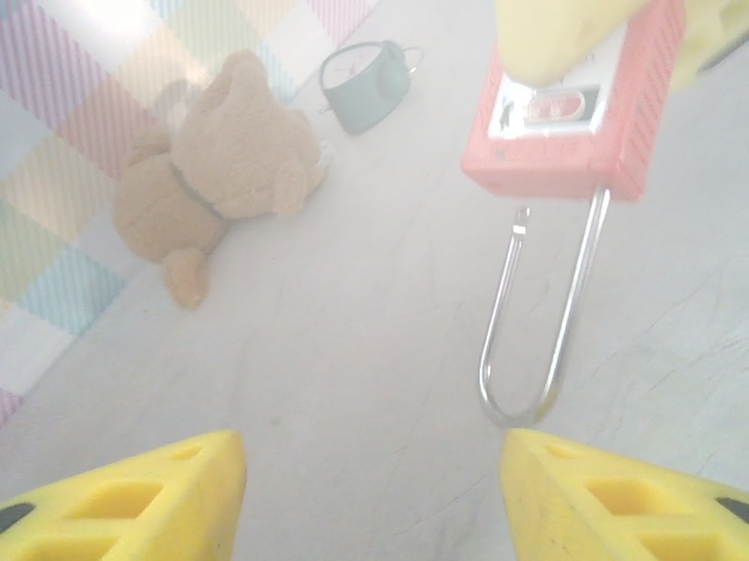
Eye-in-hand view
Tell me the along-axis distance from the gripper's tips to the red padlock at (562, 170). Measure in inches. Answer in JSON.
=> {"answer_in": 1.2}
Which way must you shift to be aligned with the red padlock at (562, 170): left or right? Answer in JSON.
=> {"answer": "right"}
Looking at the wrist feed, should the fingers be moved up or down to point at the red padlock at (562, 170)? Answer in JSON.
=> {"answer": "up"}
